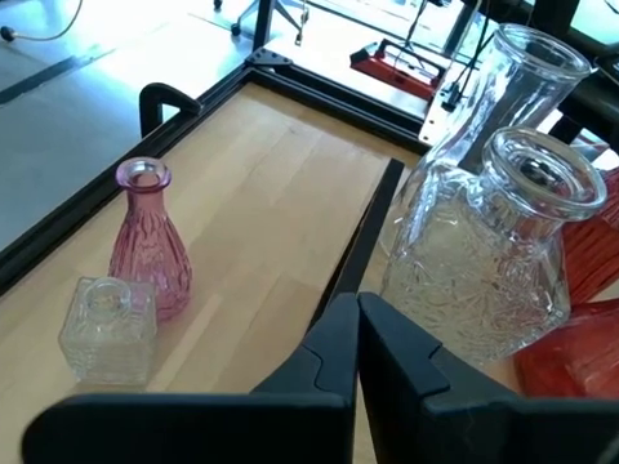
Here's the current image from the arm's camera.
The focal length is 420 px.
Input: Which way, left or right in the camera view, would the red vase located at x=615, y=355 need to slide to close the horizontal gap with the pink bottle vase located at x=148, y=259?
Output: left
Input: After img = np.flipud(img), which side of the pink bottle vase located at x=148, y=259 is the red vase located at x=615, y=355 on, right or left?
Output: right
Input: With one ping from a sonar on the camera, would it pick up the echo off the red vase located at x=615, y=355 after the one off the pink bottle vase located at x=148, y=259?
Output: no
